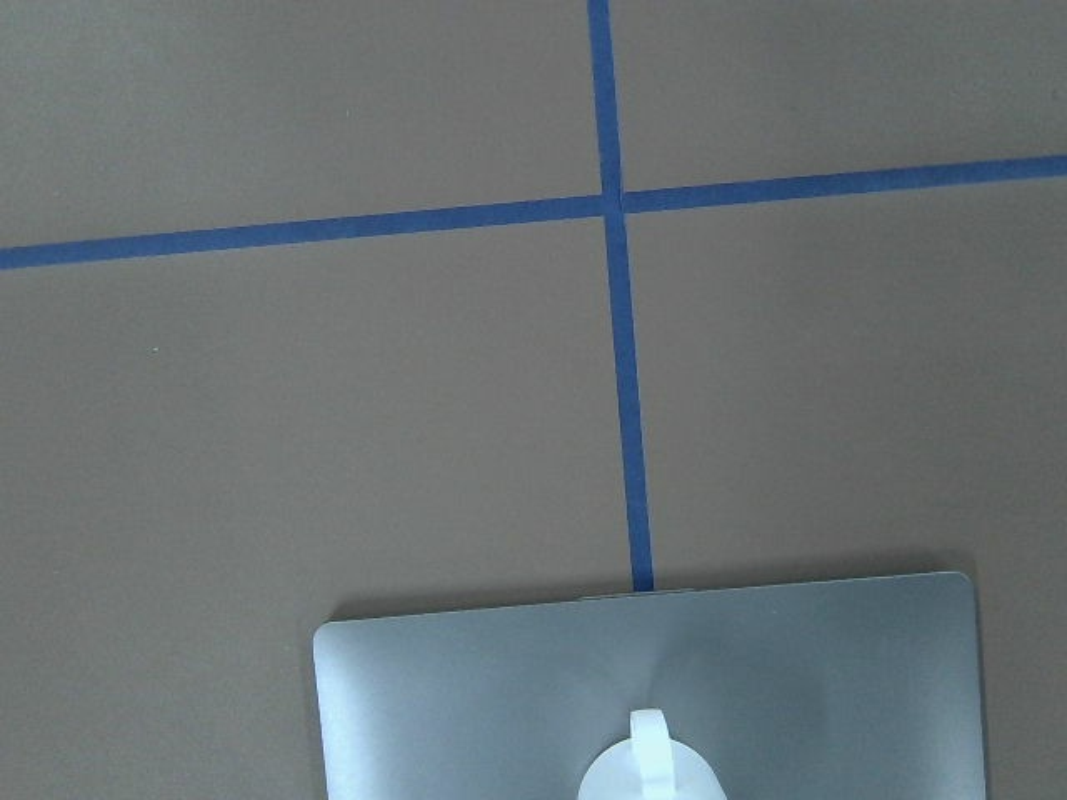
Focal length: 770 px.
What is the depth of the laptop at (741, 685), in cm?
35.9
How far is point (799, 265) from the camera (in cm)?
36.2
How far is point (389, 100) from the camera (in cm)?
36.3
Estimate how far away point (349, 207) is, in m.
0.366
